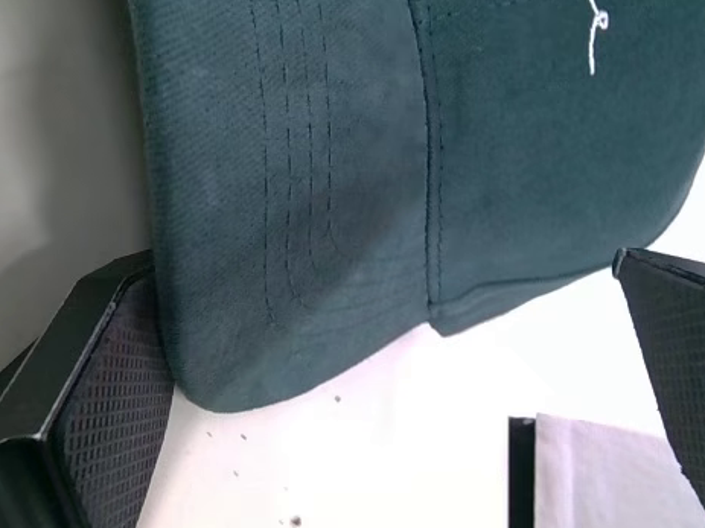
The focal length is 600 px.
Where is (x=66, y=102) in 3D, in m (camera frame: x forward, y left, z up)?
(0.090, 0.045, 0.025)

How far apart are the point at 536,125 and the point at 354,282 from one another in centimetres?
6.4

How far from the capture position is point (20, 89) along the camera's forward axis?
0.083m

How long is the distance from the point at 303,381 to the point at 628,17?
0.381 feet

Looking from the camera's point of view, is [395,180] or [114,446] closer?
[114,446]

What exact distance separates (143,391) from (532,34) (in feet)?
0.355

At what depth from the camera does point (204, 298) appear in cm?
8.2

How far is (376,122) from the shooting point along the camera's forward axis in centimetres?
10.9

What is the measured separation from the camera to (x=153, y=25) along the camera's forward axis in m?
0.068

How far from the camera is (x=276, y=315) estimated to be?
3.86 inches

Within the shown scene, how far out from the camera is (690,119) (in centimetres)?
16.5

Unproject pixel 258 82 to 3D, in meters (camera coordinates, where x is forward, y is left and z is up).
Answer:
(0.081, 0.013, 0.025)

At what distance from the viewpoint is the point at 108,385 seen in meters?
0.067

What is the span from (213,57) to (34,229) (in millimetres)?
37

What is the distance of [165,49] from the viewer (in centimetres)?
6.9

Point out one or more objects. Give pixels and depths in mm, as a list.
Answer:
- dark green cloth baseball cap (329, 119): 97 mm

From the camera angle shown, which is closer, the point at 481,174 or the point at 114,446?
the point at 114,446

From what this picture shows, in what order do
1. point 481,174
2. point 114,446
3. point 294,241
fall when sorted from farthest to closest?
point 481,174 → point 294,241 → point 114,446
